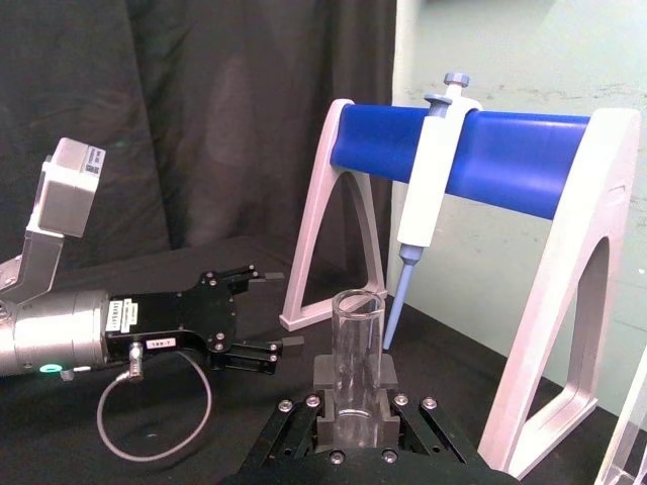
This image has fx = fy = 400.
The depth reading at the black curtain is sixty-nine centimetres.
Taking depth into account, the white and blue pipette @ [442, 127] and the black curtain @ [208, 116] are fifty centimetres apart.
